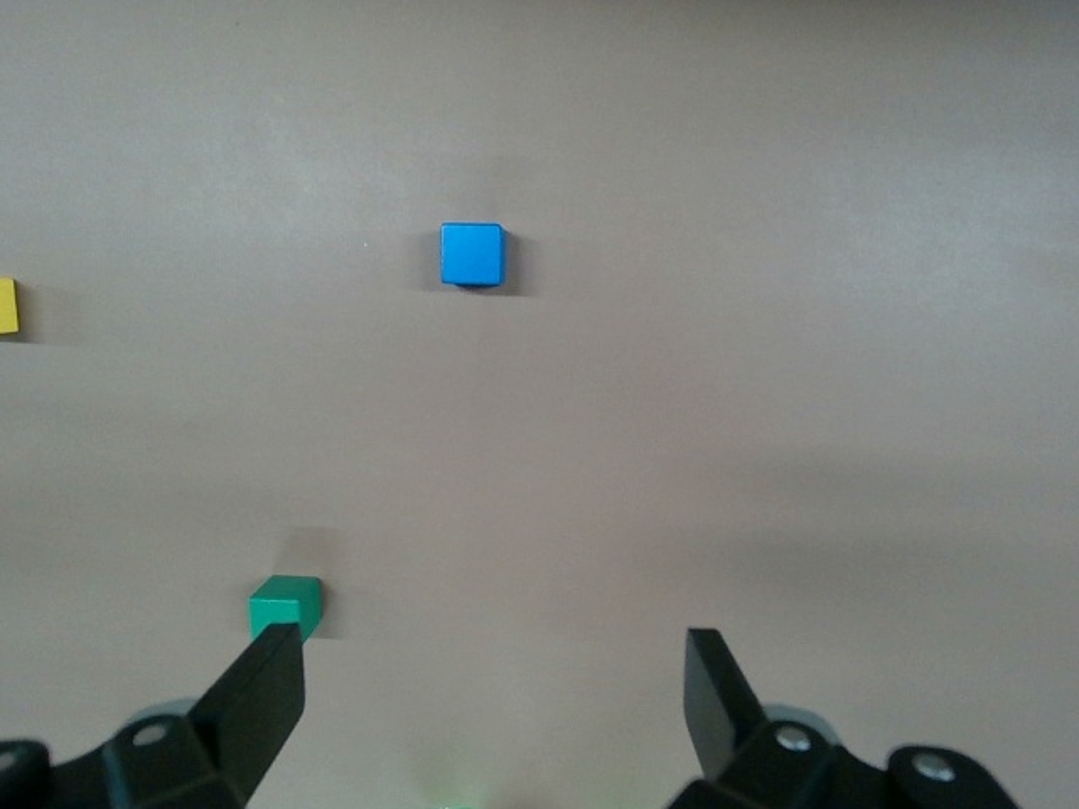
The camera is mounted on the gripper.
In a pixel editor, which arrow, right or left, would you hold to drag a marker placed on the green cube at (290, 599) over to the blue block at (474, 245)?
right

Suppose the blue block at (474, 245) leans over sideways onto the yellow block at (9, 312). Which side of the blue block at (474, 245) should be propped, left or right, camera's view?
left

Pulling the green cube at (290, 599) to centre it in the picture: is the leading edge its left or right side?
right

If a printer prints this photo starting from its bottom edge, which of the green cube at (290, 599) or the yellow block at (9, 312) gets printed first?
the green cube

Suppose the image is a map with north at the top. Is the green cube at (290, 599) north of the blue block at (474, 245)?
no

